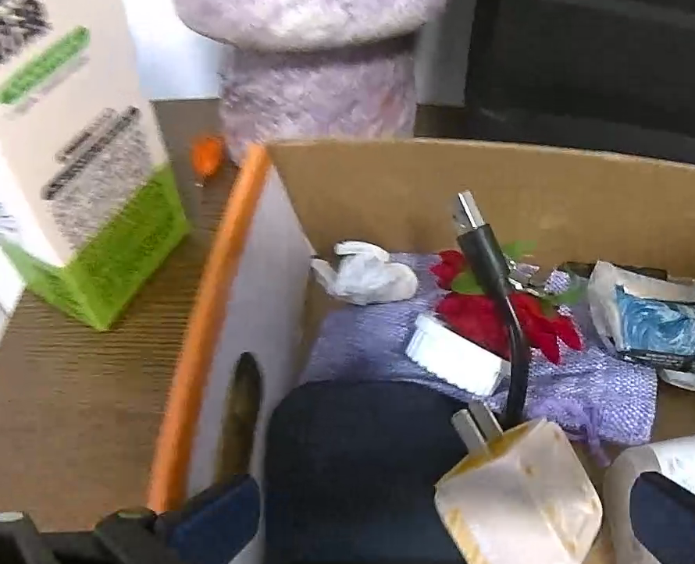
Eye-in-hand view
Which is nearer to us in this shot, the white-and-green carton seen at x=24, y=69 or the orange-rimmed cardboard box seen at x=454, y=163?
In this photo, of the white-and-green carton seen at x=24, y=69 and the orange-rimmed cardboard box seen at x=454, y=163, the one closer to the camera is the white-and-green carton.
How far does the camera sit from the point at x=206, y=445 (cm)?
The point at x=206, y=445 is at a depth of 15.9 centimetres.
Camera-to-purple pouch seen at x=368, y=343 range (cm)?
The scene depth at the purple pouch seen at x=368, y=343 is 21.0 centimetres.
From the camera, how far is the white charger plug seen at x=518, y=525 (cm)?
The distance from the camera to the white charger plug seen at x=518, y=525 comes out to 14.7 centimetres.
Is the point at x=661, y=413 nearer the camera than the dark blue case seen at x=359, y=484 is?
nope
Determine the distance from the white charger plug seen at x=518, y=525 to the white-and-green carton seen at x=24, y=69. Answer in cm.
The distance of the white charger plug seen at x=518, y=525 from the white-and-green carton seen at x=24, y=69 is about 20.9 centimetres.
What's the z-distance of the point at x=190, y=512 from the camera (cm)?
From the look of it, the point at x=190, y=512 is 10.7 centimetres from the camera.
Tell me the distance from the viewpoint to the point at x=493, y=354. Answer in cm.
The point at x=493, y=354 has a depth from the camera of 19.0 centimetres.
